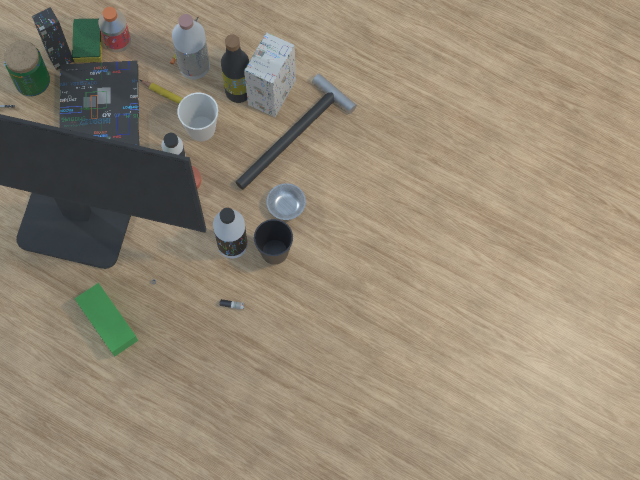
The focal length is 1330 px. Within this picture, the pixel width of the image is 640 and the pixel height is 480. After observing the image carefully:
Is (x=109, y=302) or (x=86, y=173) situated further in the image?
(x=109, y=302)

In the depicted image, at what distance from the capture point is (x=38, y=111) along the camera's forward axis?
9.558ft

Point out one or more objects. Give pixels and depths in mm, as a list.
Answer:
- block [106,319]: 2718 mm
- sponge [87,40]: 2938 mm

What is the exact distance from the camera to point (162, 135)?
2.895 meters

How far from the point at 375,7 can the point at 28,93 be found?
0.794 metres

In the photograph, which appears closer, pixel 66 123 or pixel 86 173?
pixel 86 173

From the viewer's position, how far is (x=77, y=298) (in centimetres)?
273.3

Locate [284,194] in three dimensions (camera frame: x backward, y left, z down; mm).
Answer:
(-2843, 76, -97)

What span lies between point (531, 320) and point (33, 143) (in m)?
1.072

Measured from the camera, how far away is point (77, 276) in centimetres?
278.7

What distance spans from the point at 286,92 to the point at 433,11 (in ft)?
1.286

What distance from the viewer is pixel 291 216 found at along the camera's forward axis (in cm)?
282.1

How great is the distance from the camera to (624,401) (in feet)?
8.858

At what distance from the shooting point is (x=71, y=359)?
107.40 inches

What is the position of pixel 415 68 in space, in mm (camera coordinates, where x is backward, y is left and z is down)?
(-2949, -212, -380)

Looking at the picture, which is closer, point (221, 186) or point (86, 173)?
point (86, 173)

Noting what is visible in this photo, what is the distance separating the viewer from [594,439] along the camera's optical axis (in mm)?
2674

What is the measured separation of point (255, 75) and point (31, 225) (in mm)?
571
